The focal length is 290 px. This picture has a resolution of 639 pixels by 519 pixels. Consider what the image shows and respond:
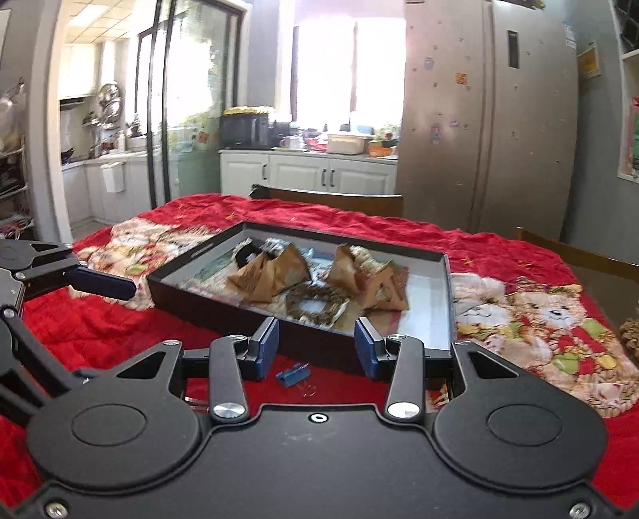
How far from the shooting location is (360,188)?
1814 mm

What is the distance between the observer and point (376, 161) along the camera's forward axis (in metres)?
1.719

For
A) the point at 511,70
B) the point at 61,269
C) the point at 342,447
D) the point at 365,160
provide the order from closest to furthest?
the point at 342,447
the point at 61,269
the point at 511,70
the point at 365,160

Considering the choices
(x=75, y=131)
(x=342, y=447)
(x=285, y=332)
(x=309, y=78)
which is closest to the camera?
(x=342, y=447)

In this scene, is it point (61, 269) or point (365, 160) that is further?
point (365, 160)

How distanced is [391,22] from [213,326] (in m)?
2.379

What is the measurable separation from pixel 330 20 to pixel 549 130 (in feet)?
6.024

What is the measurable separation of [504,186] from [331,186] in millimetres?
1062

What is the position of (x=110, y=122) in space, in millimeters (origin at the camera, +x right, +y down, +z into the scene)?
(-2675, -1664, 2884)

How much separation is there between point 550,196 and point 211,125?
92.28 inches

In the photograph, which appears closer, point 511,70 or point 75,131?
point 511,70

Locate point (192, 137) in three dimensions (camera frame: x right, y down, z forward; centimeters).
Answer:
(-94.1, -86.2, 199.3)

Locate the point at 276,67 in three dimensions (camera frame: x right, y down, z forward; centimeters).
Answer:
(-33.3, -150.1, 208.2)

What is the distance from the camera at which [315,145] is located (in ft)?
6.456

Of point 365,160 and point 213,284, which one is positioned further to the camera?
point 365,160

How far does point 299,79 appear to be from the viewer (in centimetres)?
216.8

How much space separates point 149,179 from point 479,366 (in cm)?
207.6

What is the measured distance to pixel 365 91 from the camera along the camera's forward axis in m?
1.996

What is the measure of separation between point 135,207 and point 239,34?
1.842 meters

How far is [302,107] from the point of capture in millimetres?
2243

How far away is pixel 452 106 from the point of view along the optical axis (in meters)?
1.146

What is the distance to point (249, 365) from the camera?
0.089m

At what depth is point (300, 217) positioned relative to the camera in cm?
60.3
